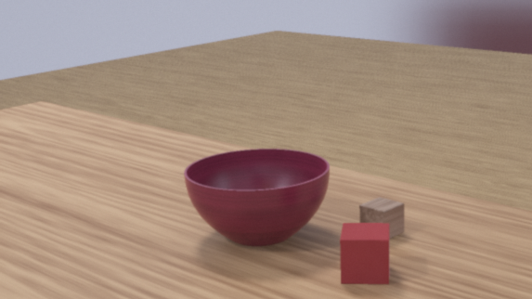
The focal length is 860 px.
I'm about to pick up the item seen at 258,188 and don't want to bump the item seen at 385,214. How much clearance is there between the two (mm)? 33
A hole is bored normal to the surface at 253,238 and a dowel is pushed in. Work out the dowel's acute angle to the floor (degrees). 45
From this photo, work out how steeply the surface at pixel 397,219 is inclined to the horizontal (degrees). 90
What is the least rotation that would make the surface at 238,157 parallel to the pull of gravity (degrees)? 3
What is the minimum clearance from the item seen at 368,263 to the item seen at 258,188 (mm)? 43
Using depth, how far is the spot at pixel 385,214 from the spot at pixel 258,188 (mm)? 140
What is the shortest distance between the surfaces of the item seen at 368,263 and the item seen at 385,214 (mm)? 55
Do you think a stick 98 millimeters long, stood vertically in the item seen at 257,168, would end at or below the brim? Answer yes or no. No.
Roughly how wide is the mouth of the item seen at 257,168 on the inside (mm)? 127
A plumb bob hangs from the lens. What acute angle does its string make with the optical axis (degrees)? 75
